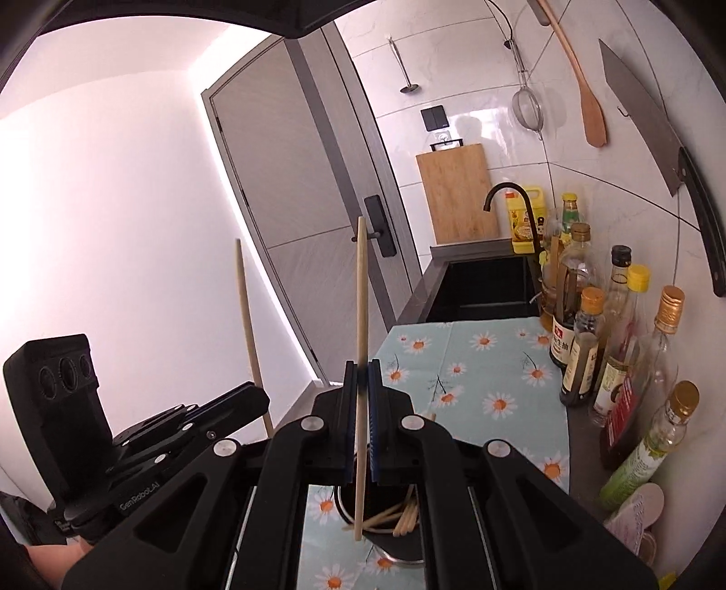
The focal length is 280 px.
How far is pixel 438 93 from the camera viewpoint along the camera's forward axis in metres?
0.766

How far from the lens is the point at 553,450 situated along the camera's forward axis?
28.6 cm

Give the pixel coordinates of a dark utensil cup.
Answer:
(399, 540)

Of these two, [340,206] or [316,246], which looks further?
[316,246]

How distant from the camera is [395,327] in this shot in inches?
29.19

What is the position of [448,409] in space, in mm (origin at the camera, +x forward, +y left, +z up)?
(445, -154, -189)

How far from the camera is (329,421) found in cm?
8.5

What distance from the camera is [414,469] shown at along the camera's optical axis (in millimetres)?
66

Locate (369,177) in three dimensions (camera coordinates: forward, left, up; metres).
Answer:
(1.082, -0.039, 0.517)

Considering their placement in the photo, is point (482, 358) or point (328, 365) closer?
point (482, 358)

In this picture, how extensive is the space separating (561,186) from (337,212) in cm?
94.8

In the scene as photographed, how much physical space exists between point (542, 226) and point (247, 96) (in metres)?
1.478

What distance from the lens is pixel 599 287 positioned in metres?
0.296

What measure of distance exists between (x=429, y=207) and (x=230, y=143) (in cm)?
114.7

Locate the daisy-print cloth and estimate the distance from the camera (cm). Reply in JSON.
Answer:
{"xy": [477, 359], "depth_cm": 52.9}

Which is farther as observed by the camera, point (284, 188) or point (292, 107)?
point (284, 188)

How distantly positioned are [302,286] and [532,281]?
3.937 ft

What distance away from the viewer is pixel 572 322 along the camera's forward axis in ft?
1.194

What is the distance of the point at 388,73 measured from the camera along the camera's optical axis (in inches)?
31.08
